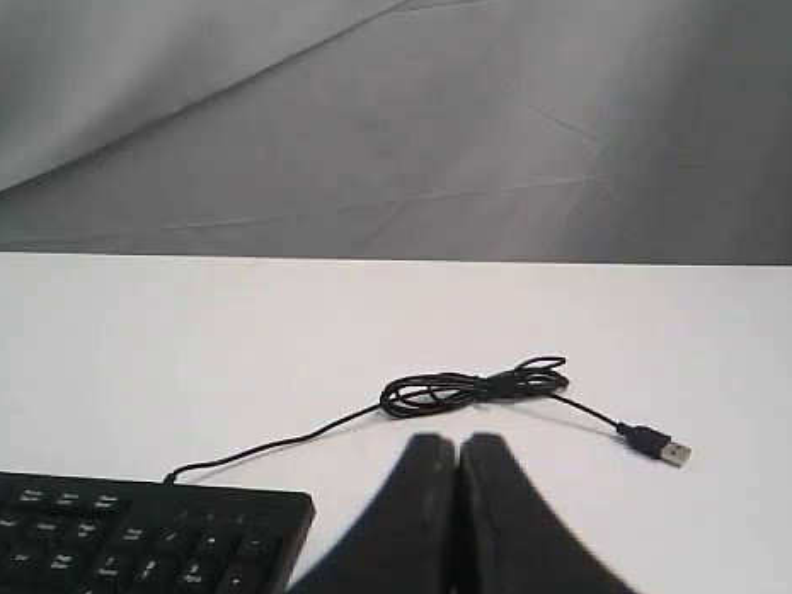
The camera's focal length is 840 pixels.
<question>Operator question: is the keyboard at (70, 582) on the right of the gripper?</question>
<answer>No.</answer>
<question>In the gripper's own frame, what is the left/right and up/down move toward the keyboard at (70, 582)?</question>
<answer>15.3 centimeters to the left / 15.7 centimeters down.</answer>
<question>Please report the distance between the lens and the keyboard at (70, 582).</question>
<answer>34.9 centimeters.</answer>
